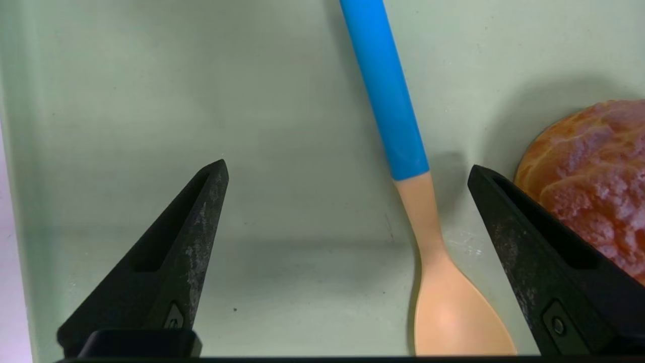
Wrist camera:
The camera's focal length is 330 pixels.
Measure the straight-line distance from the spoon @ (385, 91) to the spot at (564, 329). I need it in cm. 8.7 centimeters
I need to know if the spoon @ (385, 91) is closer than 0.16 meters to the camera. yes
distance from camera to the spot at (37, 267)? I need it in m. 0.149 meters
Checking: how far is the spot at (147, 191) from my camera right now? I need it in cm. 14.5 centimeters
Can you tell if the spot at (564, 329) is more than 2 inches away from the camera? yes
